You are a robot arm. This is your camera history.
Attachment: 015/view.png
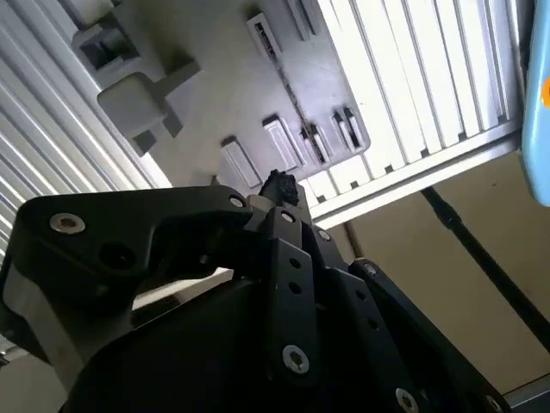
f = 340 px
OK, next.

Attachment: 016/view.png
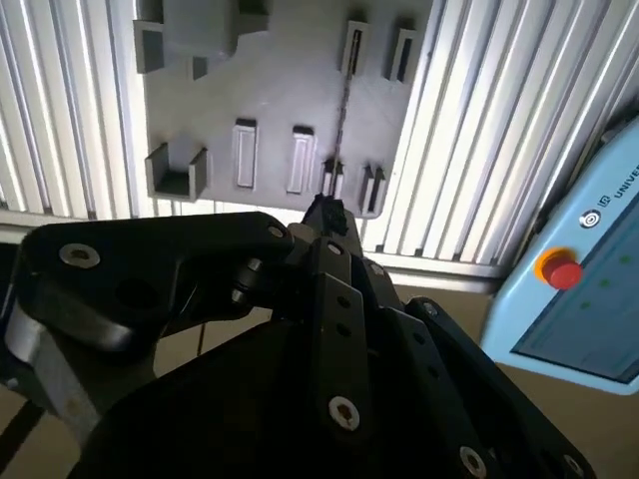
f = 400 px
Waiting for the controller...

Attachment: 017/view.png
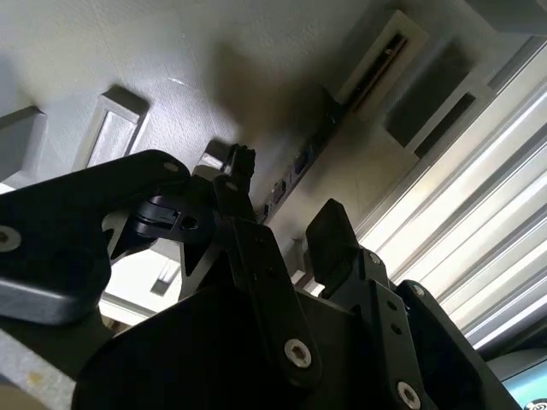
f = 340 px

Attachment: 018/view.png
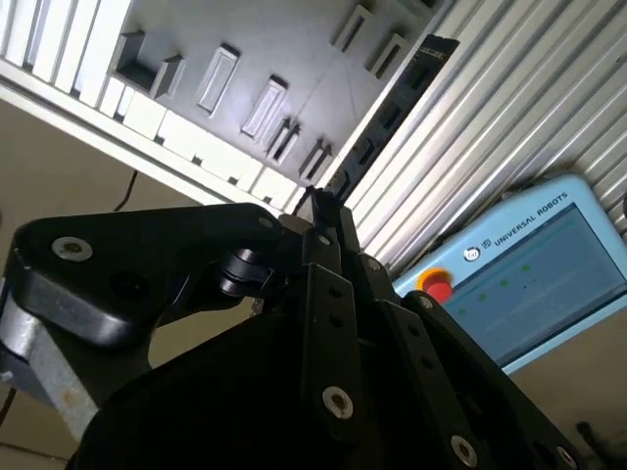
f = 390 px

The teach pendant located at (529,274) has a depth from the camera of 420 millimetres.
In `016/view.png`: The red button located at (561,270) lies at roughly 335 millimetres from the camera.
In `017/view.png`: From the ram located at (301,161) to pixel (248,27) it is 59 millimetres.
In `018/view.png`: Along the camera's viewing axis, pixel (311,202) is 156 millimetres out.
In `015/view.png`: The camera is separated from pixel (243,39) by 296 millimetres.
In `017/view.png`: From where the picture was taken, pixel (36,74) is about 140 millimetres away.
